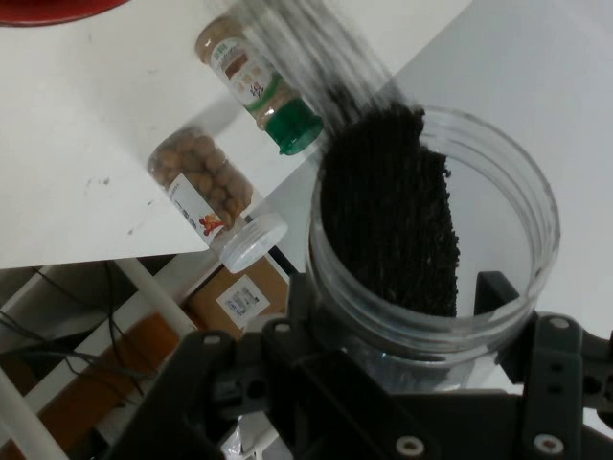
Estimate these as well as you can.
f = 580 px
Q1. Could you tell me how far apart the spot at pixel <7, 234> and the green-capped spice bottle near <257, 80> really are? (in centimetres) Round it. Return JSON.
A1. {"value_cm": 22}

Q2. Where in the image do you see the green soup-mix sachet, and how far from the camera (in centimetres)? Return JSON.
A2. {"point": null, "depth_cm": null}

